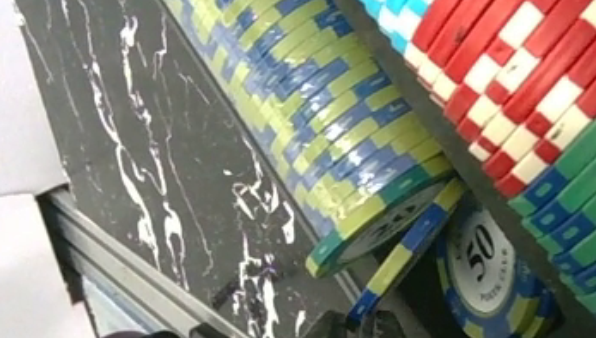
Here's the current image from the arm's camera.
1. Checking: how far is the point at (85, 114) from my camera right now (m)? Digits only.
0.455
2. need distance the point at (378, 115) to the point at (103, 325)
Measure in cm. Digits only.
50.9
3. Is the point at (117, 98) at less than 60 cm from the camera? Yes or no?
yes
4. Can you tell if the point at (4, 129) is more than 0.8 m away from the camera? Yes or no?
no
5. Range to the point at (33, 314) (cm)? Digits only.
60.3
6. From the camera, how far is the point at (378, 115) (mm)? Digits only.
141
